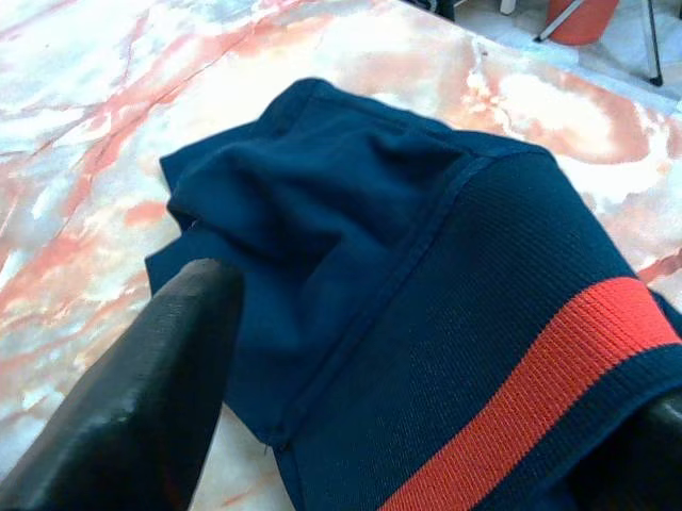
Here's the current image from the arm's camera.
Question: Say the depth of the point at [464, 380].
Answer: Around 91 mm.

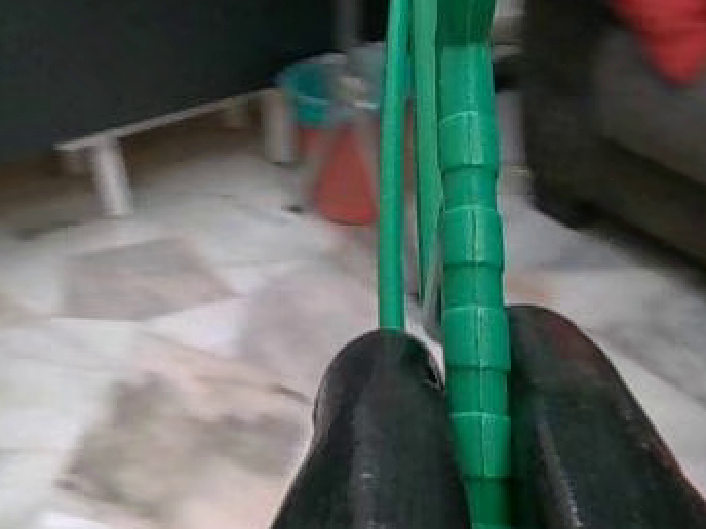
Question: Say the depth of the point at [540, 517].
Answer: Around 63 mm.

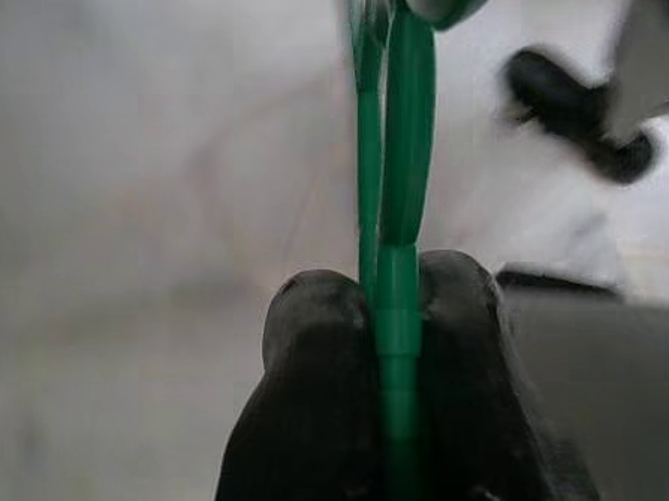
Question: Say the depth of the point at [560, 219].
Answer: Around 671 mm.

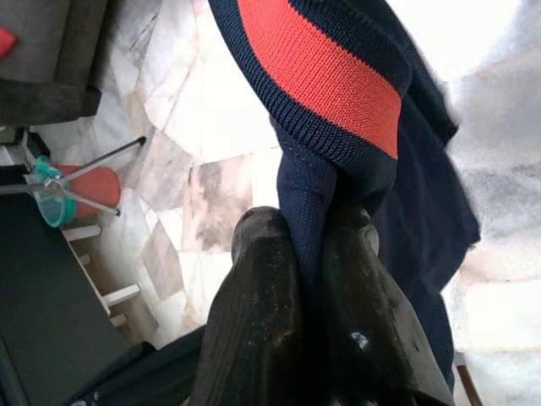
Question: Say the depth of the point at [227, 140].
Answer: Around 1074 mm.

